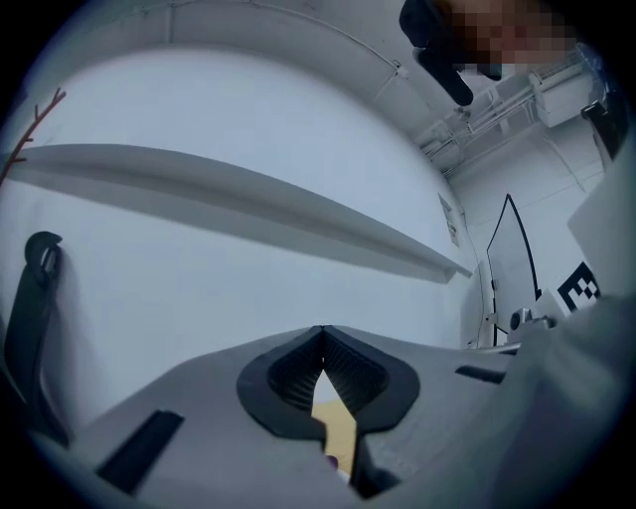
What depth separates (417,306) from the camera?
2.947 ft

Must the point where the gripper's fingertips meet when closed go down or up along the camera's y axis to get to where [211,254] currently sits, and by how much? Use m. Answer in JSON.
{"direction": "up", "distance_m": 0.054}

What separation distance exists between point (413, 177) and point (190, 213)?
5.261 ft

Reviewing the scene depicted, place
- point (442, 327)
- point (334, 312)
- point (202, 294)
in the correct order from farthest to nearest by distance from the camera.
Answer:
point (442, 327) → point (334, 312) → point (202, 294)

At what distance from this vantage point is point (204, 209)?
45.0 centimetres

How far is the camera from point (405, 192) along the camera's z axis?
95.2 centimetres

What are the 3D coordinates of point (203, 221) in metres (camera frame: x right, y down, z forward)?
(-0.417, -0.117, 0.441)

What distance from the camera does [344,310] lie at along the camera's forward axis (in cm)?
61.9

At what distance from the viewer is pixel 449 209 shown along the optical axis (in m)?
1.567

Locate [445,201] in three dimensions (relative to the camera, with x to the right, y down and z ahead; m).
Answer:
(1.620, -0.696, 1.577)

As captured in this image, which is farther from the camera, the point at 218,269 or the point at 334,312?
the point at 334,312

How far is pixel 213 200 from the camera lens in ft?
1.544

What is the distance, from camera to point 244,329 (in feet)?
1.393

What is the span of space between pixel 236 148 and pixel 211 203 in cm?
21.6

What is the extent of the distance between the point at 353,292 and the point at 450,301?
135.4 centimetres

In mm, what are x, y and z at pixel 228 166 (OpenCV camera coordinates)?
(-297, -279, 390)

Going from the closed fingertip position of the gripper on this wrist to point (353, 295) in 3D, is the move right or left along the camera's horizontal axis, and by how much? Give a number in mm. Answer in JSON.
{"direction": "right", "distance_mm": 135}

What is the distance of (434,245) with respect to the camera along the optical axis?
97.1 cm

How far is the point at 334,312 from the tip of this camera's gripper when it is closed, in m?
0.521

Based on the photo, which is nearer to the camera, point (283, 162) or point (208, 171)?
point (208, 171)

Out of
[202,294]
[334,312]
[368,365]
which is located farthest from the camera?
[334,312]

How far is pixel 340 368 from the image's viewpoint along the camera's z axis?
86 mm

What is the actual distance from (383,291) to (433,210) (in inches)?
40.58

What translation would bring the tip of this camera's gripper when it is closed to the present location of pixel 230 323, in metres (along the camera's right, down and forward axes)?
(-0.299, 0.167, 0.298)

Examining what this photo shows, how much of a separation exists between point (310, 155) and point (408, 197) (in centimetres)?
77.5

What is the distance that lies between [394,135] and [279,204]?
169.7 cm
